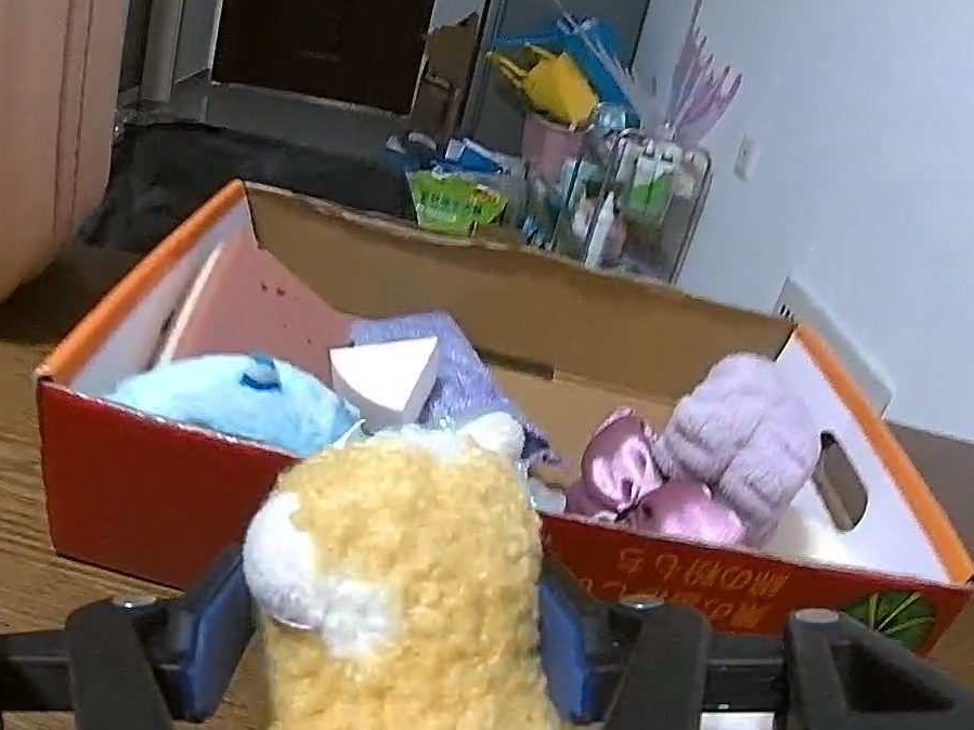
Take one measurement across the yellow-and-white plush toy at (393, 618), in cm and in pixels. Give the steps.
Physical size ≈ 4.4 cm
Opposite edges: (260, 623), (536, 613)
Apparent size = √((536 − 260)² + (623 − 613)²) = 276 px
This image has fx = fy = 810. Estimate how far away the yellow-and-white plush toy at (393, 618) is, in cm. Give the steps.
Depth = focal length × physical size / apparent size = 810 × 4.4 / 276 = 12.9 cm
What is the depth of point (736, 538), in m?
0.252
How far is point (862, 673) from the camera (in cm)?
8.4
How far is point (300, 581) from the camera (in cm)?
11.9
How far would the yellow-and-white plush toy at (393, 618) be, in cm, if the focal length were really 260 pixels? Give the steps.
Depth = focal length × physical size / apparent size = 260 × 4.4 / 276 = 4.1 cm
